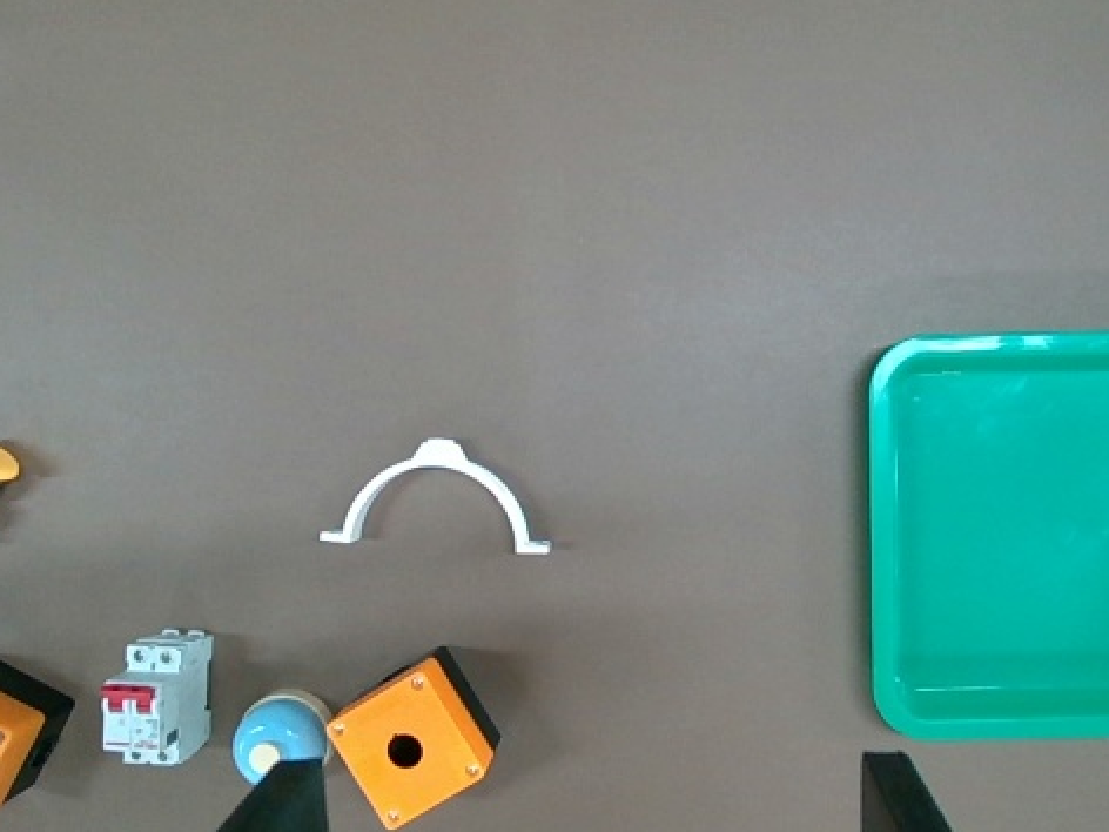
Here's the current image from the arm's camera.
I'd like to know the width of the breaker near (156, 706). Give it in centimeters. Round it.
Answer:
7 cm
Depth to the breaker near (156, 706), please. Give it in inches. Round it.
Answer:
22 in
